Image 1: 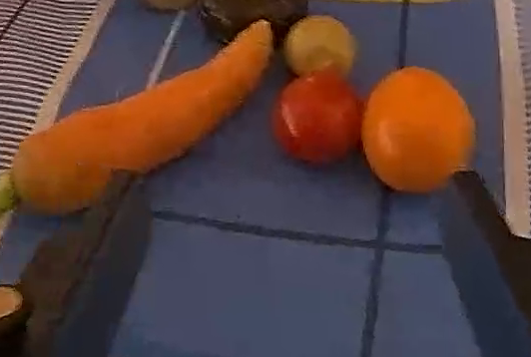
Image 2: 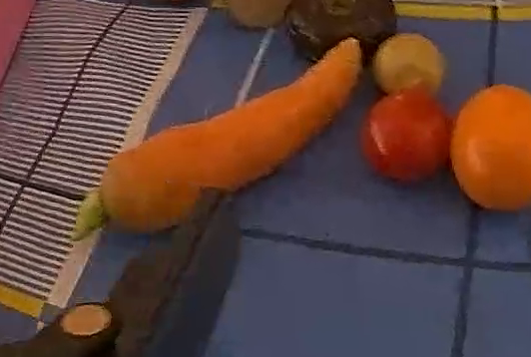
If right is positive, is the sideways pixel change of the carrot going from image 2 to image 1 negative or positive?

Negative.

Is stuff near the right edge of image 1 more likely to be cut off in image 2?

Yes.

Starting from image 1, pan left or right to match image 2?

Left.

